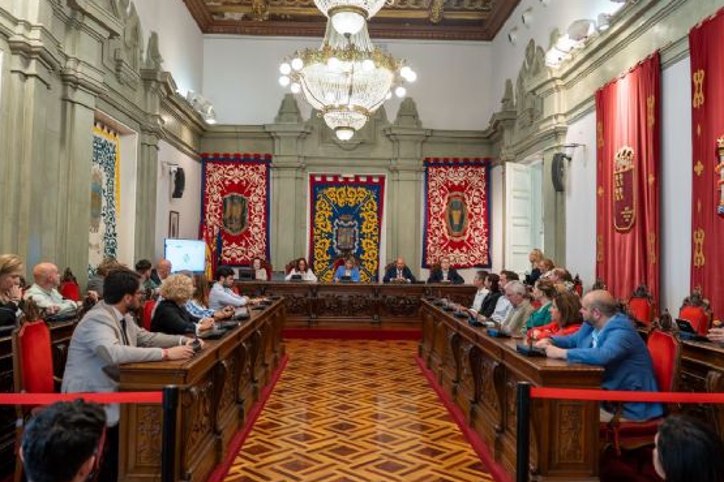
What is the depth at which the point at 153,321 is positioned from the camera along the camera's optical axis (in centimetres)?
431

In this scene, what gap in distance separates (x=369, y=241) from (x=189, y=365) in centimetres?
998

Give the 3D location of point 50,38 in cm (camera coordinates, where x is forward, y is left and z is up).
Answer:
(578, 298, 194)

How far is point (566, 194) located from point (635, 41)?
2.56 m

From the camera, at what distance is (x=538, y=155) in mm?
9790

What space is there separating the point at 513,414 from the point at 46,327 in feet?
9.36

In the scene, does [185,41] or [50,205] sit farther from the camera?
[185,41]

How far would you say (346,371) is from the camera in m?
7.14

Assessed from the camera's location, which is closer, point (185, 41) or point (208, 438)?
point (208, 438)

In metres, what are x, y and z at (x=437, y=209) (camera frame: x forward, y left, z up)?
(12.99, -1.61, 0.68)

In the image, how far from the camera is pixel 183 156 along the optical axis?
37.4ft

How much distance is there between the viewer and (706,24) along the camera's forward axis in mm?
5110

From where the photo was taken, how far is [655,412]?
3487mm

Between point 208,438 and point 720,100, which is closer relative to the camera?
point 208,438

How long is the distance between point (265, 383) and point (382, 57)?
4188mm

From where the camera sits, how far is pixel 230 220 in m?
12.8

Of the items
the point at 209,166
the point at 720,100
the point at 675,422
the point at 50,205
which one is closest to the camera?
the point at 675,422

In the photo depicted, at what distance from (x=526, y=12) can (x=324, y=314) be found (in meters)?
6.16

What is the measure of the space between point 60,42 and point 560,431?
5.90m

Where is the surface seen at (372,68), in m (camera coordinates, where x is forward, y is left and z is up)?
(7.54, -0.13, 2.15)

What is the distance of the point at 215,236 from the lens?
1272cm

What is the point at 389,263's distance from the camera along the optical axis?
1237 centimetres

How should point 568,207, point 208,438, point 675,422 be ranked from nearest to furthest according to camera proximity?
point 675,422, point 208,438, point 568,207
